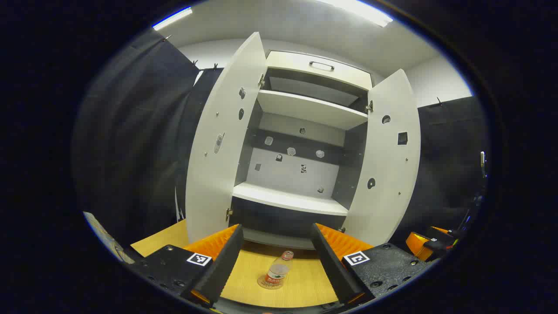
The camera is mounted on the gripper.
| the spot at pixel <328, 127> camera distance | 76.1 centimeters. |
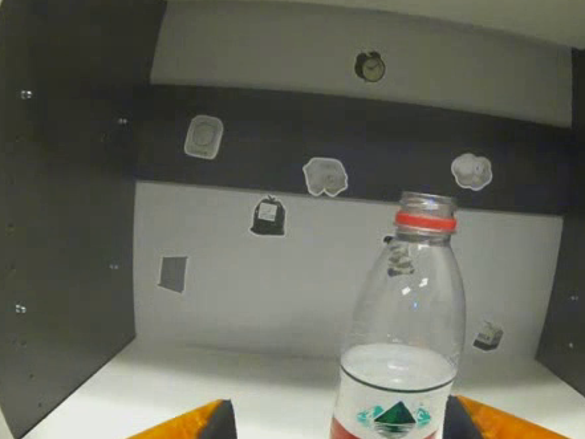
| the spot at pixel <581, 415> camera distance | 30.3 centimeters. |
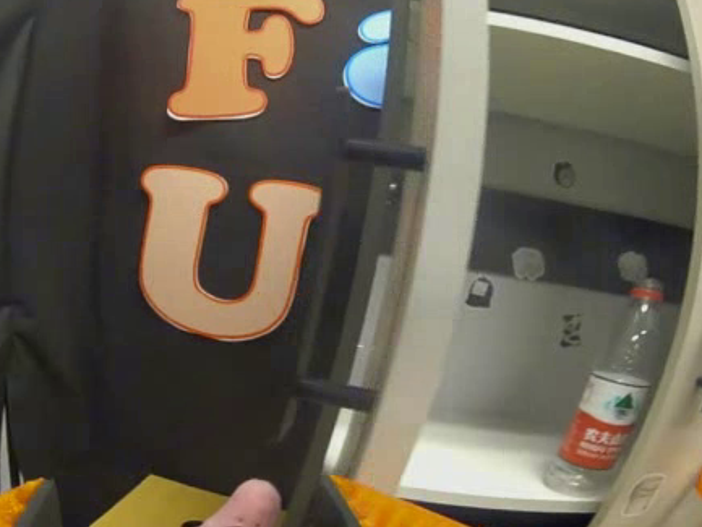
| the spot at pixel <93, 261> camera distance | 85.1 centimeters. |
